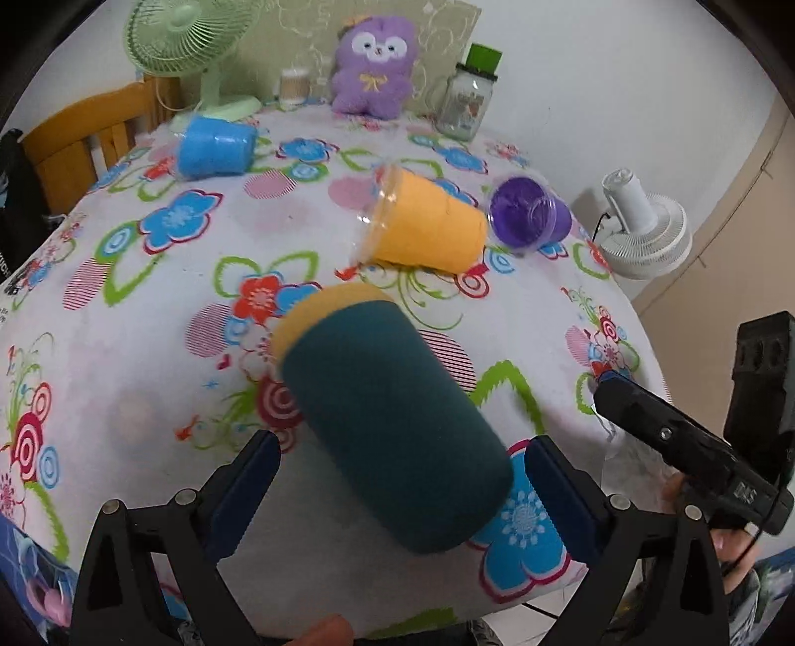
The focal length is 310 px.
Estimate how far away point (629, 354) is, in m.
0.24
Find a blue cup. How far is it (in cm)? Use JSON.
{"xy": [216, 147], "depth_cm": 20.6}
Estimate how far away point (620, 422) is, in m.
0.11
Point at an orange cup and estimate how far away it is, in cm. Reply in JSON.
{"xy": [428, 231], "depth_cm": 17.9}
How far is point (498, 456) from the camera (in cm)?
11.6
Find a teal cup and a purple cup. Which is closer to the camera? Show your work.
Teal cup: pixel (388, 428), depth ≈ 11.3 cm
Purple cup: pixel (527, 219), depth ≈ 26.9 cm
Depths: 11.3 < 26.9
Answer: teal cup
